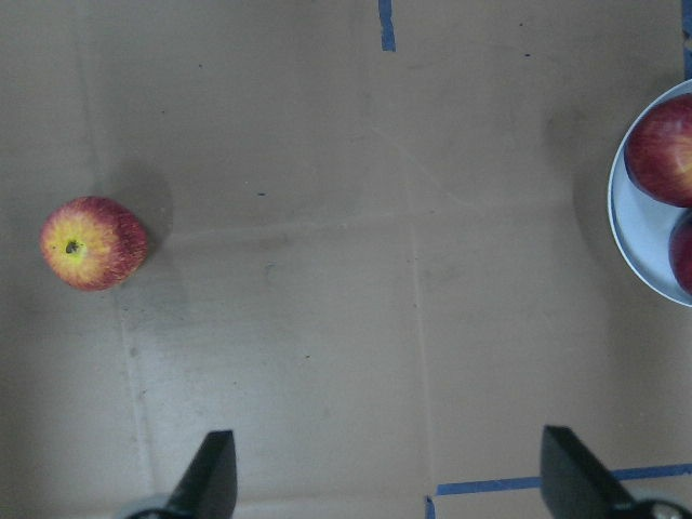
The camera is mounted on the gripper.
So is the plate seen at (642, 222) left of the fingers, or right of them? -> right
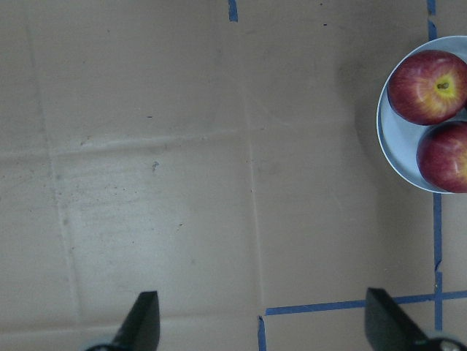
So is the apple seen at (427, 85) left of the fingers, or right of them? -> right
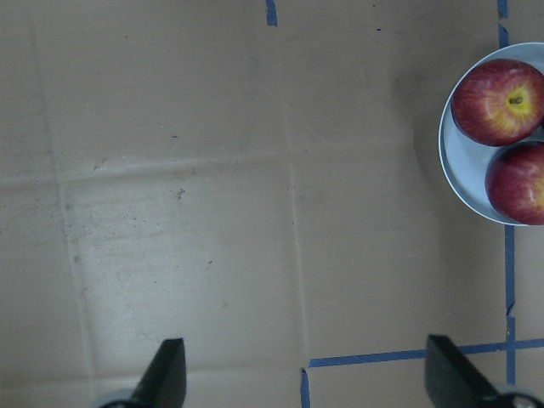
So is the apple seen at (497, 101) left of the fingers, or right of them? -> right
